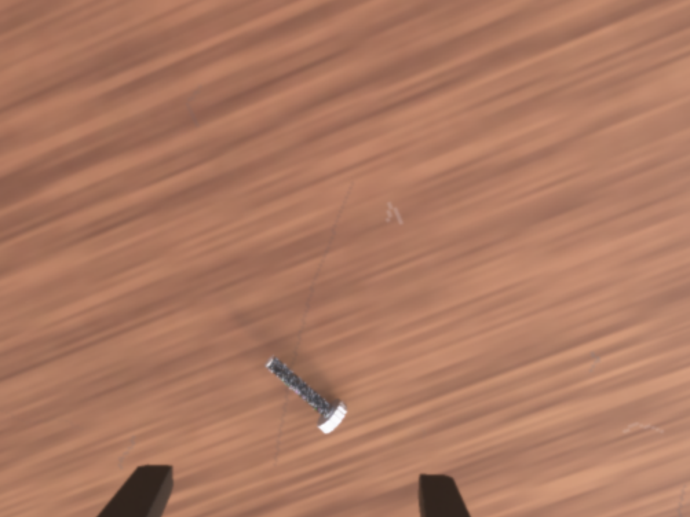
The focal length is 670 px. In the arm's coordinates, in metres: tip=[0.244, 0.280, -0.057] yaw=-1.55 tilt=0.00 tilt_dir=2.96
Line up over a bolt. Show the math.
Bolt: at (310, 396)
Going straight down, the gripper lands at: (306, 413)
Error right in the image ≈ 0.001 m
Error up in the image ≈ 0.007 m
Image right, in the arm's axes = (cos(yaw), sin(yaw)) = (cos(-1.55), sin(-1.55)) = (0.021, -1.000)
Image up, in the arm's axes = (-sin(yaw), cos(yaw)) = (1.000, 0.021)
Move = error right × image right + error up × image up = 0.001 × (0.021, -1.000) + 0.007 × (1.000, 0.021) = (0.007, -0.001) m
Goal = tip + move = (0.244, 0.280) + (0.007, -0.001) = (0.251, 0.279) m
Length of the move = √(0.007² + (-0.001)²) = 0.007 m
Lined up before moving (within 0.02 m)? 0.007 < 0.02, so yes
